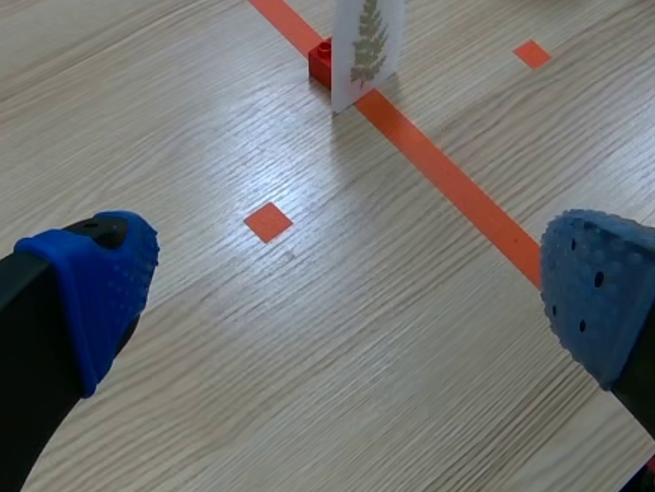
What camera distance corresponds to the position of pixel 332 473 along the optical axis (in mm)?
280

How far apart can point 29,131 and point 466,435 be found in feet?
0.989

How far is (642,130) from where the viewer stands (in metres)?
0.372

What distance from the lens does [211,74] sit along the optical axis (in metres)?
0.374

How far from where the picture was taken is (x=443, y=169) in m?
0.352

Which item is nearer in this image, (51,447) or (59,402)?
(59,402)

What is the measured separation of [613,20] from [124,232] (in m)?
0.416

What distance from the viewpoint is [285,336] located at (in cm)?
30.5

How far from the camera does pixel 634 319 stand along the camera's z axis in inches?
3.75

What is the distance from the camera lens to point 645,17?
0.414 metres

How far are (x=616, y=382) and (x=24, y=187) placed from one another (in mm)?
326

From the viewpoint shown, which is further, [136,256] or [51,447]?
[51,447]

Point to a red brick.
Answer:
[322, 65]

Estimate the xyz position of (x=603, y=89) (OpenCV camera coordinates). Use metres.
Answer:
(0.178, -0.102, 0.384)

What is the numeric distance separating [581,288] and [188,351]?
0.228m

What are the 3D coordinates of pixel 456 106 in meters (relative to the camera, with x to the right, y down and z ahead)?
(0.081, -0.089, 0.373)

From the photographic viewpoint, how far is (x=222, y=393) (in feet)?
0.957

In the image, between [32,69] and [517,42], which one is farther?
[517,42]
